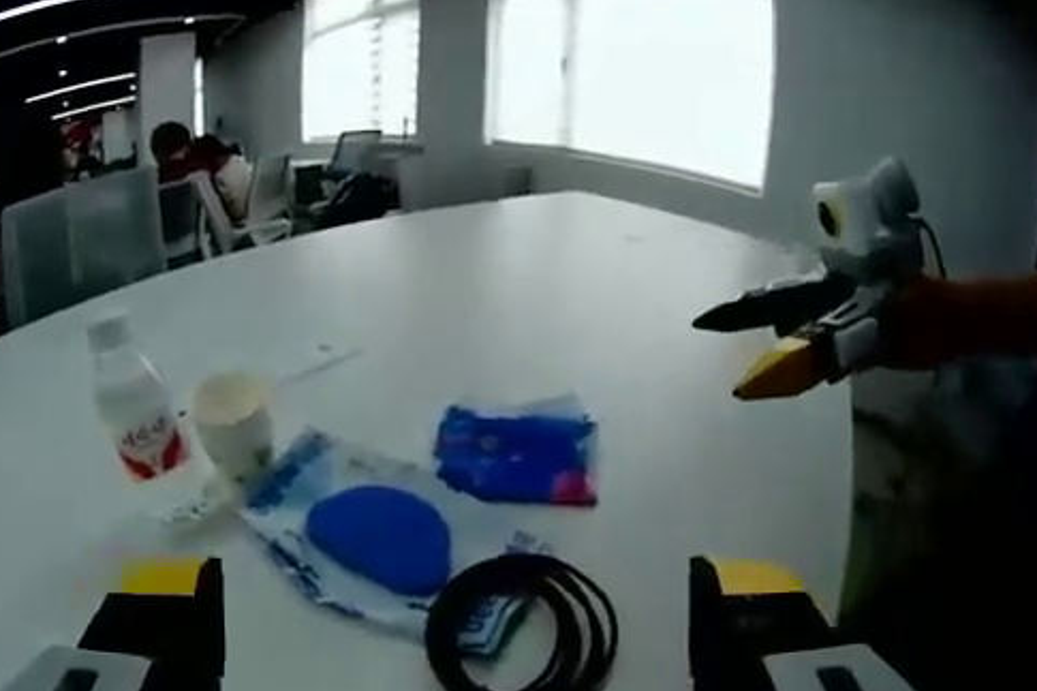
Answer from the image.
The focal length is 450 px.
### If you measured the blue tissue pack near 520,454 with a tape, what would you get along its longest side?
13.9 cm

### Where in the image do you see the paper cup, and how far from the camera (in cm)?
234,424, 29.2 cm

